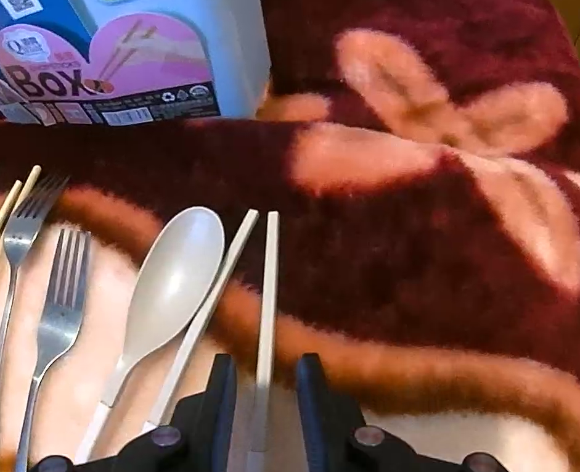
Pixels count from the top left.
Prompt: Where along the depth axis is the surface at [408, 95], counting from the camera? In centimeters, please. Just the number.
Response: 19.0

Prompt: how far the surface at [23, 318] from the surface at [300, 89]
In centimeters, please. Just the number.
Response: 18.4

Prompt: From the viewpoint of this shot, is the surface at [249, 66] under 40 cm away? Reply YES or NO.
Response: YES

